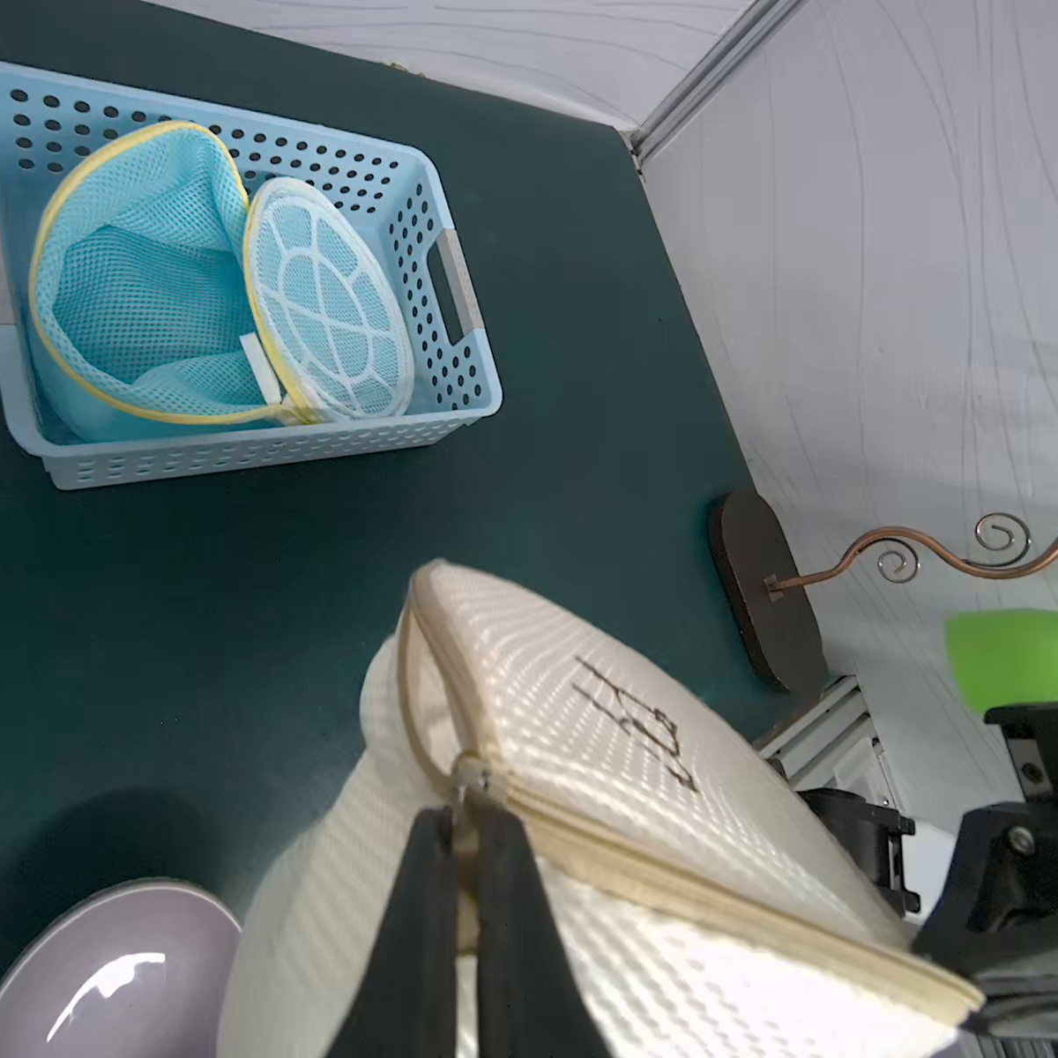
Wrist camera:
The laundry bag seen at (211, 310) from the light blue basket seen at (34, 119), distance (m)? ~0.128m
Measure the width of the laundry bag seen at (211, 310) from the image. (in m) ~0.170m
